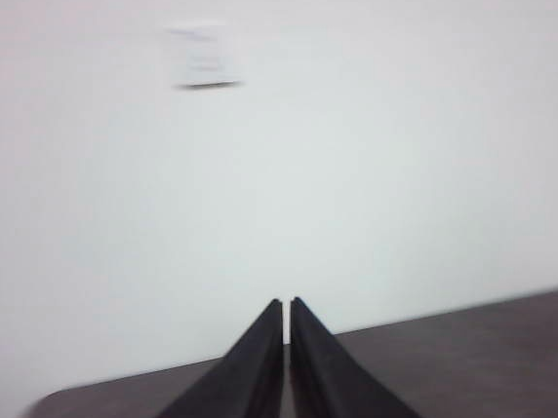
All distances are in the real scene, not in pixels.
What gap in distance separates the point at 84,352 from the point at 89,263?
144 millimetres

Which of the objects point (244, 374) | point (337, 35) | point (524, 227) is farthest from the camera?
point (524, 227)

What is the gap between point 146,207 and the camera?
70.3cm

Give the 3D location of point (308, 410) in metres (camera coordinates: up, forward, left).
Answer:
(-0.041, 0.091, -0.006)

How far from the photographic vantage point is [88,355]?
0.714m

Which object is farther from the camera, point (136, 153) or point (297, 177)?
point (297, 177)

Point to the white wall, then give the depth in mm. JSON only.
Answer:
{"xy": [407, 146], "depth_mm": 788}

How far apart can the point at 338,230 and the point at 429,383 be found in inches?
10.96

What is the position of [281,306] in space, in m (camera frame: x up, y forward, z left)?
(-0.027, 0.123, -0.001)

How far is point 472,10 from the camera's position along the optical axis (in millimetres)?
783

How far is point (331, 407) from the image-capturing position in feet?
0.236

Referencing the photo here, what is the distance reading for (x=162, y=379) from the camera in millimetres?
729

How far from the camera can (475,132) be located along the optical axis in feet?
2.675

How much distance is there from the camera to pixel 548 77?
833 millimetres

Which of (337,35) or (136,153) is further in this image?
(337,35)

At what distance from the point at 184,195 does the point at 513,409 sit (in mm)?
558

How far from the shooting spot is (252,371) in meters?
0.084

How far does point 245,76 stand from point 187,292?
1.200ft
